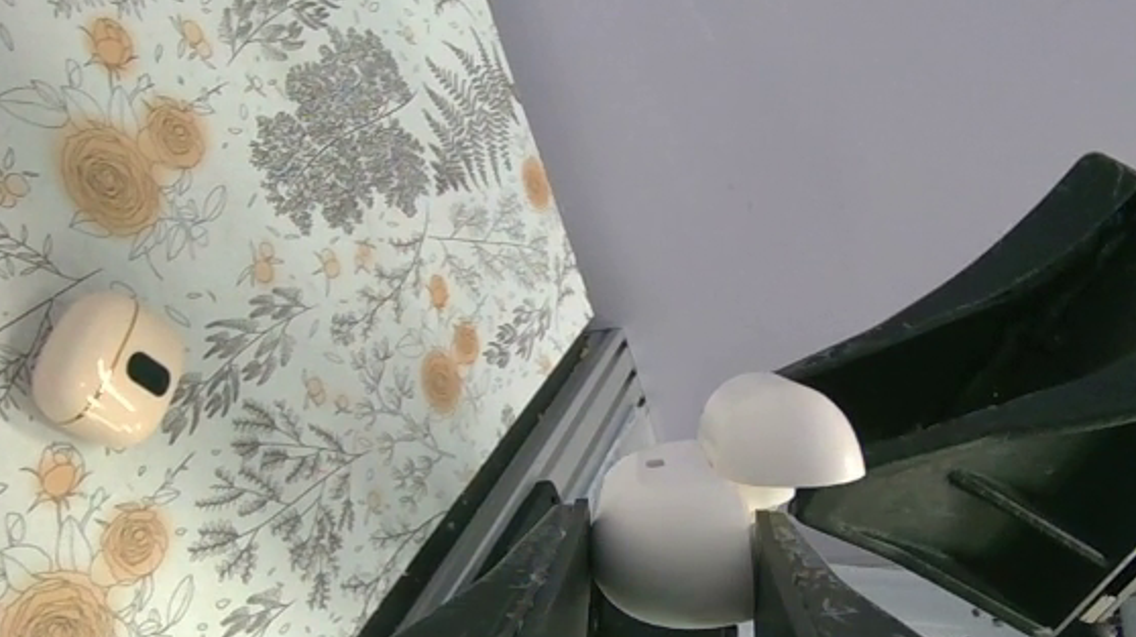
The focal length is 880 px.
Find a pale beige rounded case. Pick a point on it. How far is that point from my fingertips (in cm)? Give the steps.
Where the fingertips would meet: pixel (669, 527), depth ≈ 14.9 cm
Pale beige rounded case: pixel (104, 375), depth ≈ 30.4 cm
Forward = object depth - fingertip depth = 30.4 - 14.9 = 15.5 cm
Right of the fingertips ≈ -20.0 cm
Down from the fingertips ≈ -3.3 cm
Total distance = sqrt(forward^2 + right^2 + down^2) = sqrt(15.5^2 + (-20.0)^2 + (-3.3)^2) = 25.5 cm
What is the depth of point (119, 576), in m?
0.326
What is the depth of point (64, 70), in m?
0.327
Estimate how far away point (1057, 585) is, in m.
0.206
